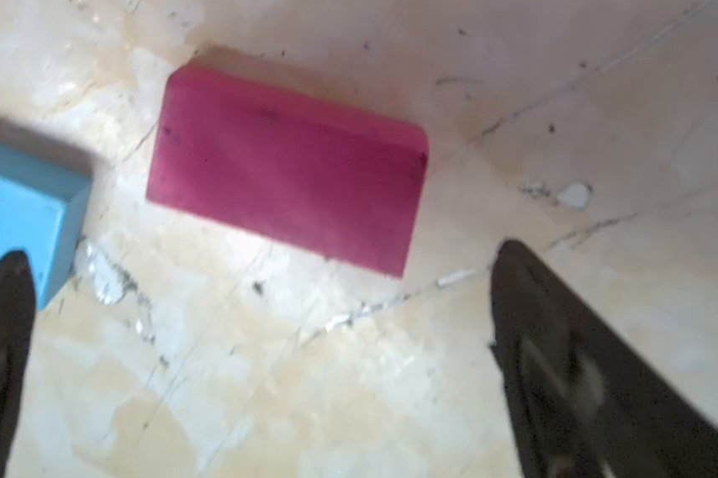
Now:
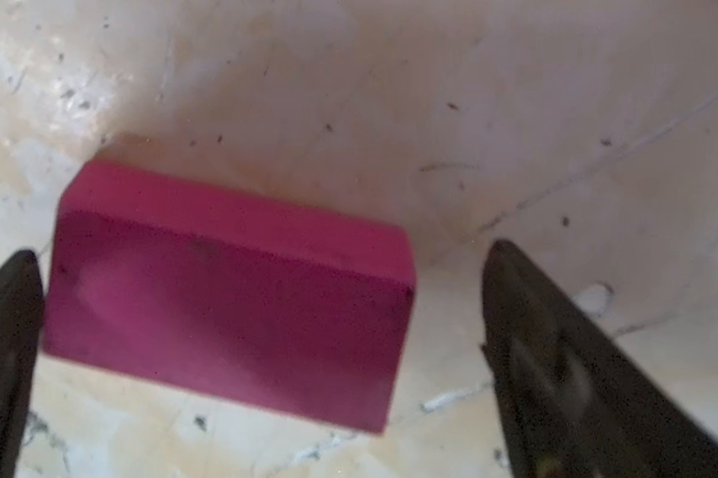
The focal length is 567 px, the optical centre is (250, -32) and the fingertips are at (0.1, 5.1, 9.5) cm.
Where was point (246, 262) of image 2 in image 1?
[301, 132]
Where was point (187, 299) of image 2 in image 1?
[258, 157]
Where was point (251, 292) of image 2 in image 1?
[304, 156]
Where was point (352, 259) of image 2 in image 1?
[382, 134]
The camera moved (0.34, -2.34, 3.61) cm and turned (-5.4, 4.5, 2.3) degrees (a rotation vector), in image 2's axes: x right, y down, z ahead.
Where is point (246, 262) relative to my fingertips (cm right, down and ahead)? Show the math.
In image 1: (301, 132)
Lens distortion: small
Corrected for the turn = (301, 132) rotated by (5.4, -4.5, -2.3) degrees = (261, 74)
Parallax in y = 74 - 262 = -188 px
Pixels from centre = 74 - (-32) = 106 px
Depth = (focal length × move down - pixels from centre × move ahead) / parallax = (567 × (-2.34) - 106 × 3.61) / (-188) = (-1326.78 - 382.66) / (-188) = -1709.44 / (-188) = 9.1 cm
Right of the camera ≈ -0.1 cm
Down from the camera ≈ 4.4 cm
Offset = (right, down, depth) - fingertips = (-0.1, 4.4, 9.1) - (0.1, 5.1, 9.5) = (-0.2, -0.7, -0.4) cm
If I closed now, would that point be between the fingertips? yes
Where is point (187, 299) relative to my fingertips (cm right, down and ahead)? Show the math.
In image 1: (258, 157)
Lens distortion: small
Corrected for the turn = (258, 157) rotated by (5.4, -4.5, -2.3) degrees = (220, 100)
Parallax in y = 100 - 299 = -199 px
Pixels from centre = 100 - (-32) = 132 px
Depth = (focal length × move down - pixels from centre × move ahead) / parallax = (567 × (-2.34) - 132 × 3.61) / (-199) = (-1326.78 - 476.52) / (-199) = -1803.3 / (-199) = 9.1 cm
Right of the camera ≈ -1.0 cm
Down from the camera ≈ 5.0 cm
Offset = (right, down, depth) - fingertips = (-1.0, 5.0, 9.1) - (0.1, 5.1, 9.5) = (-1.1, -0.1, -0.4) cm
If I closed now, would that point be between the fingertips? yes
